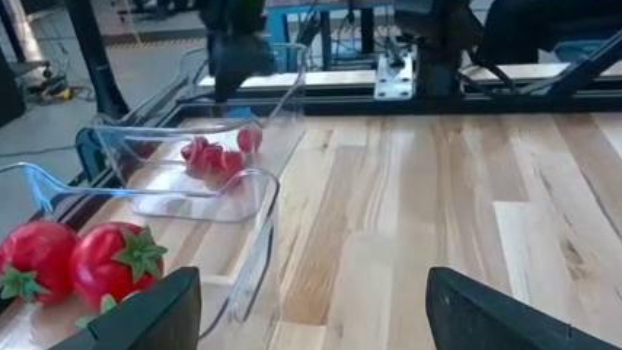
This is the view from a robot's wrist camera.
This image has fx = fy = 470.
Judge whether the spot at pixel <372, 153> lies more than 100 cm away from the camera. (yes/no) No
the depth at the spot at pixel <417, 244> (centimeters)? I'd estimate 41.0 cm.
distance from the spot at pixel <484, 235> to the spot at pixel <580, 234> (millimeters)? Approximately 76 mm.
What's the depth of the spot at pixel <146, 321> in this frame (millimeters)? Approximately 73 mm.
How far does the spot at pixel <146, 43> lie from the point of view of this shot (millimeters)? Its depth is about 4288 mm.
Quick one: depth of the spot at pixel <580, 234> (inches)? Around 15.9 in.
